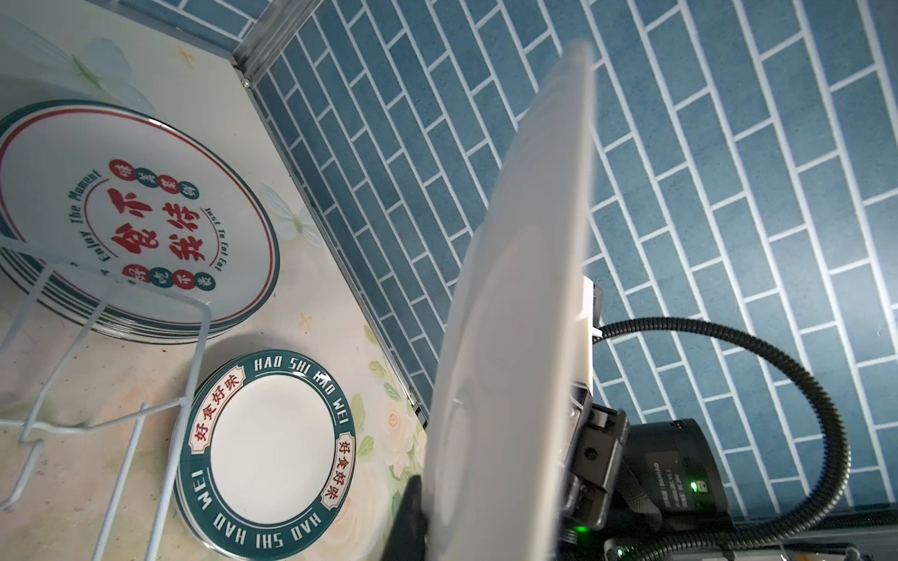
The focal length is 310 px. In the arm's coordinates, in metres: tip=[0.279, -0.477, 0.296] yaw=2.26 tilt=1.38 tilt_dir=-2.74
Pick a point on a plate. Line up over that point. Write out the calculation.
Plate: at (266, 466)
Going straight down, the gripper lands: below the picture
Error right in the picture ≈ 0.099 m
Error up in the picture ≈ 0.087 m
Picture right, in the arm's axes = (cos(yaw), sin(yaw)) = (cos(2.26), sin(2.26)) = (-0.636, 0.772)
Picture up, in the arm's axes = (-sin(yaw), cos(yaw)) = (-0.772, -0.636)
Move = error right × picture right + error up × picture up = 0.099 × (-0.636, 0.772) + 0.087 × (-0.772, -0.636) = (-0.130, 0.021) m
Target = tip + move = (0.279, -0.477) + (-0.130, 0.021) = (0.149, -0.456) m
Distance to move = √((-0.130)² + 0.021²) = 0.132 m
Lined up before moving (within 0.02 m)? 0.132 ≥ 0.02, so no
